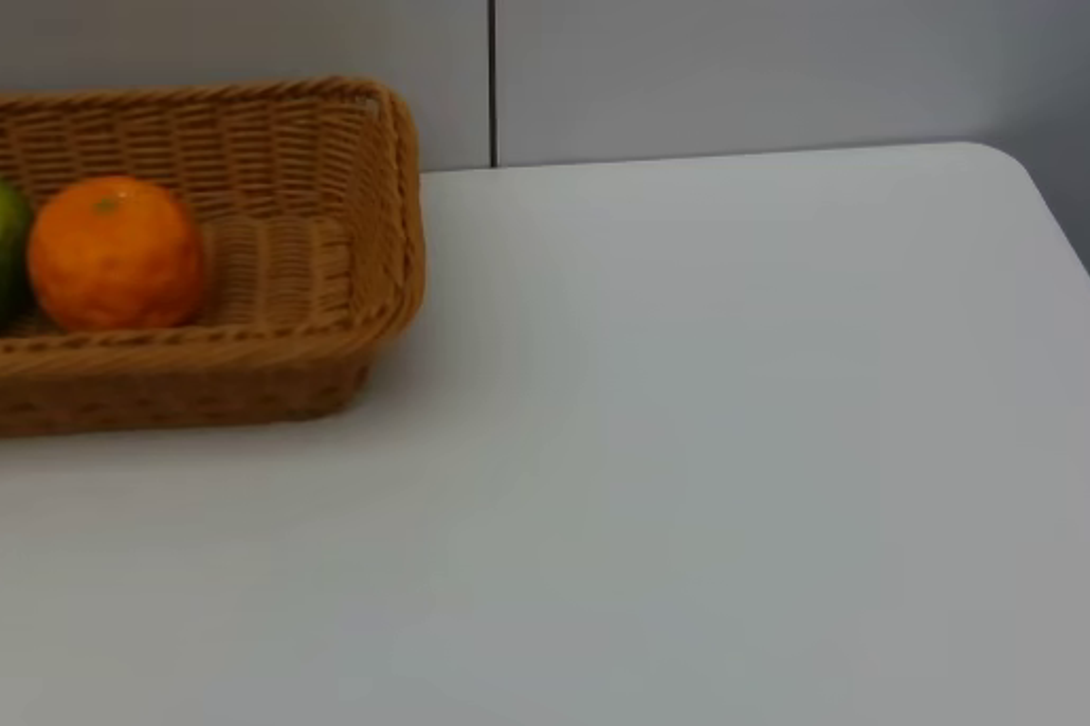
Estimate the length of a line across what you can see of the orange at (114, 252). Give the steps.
Physical span: about 7.0 cm
Opposite edges: (28, 252), (202, 252)
Apparent span = 202 - 28 = 174 px
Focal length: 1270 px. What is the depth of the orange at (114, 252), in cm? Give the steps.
Depth = focal length * physical span / apparent span = 1270 * 7.0 / 174 = 51.1 cm
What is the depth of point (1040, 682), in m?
0.445
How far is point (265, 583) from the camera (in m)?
0.487
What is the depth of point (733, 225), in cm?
63.2
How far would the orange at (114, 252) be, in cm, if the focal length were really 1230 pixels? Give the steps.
Depth = focal length * physical span / apparent span = 1230 * 7.0 / 174 = 49.5 cm
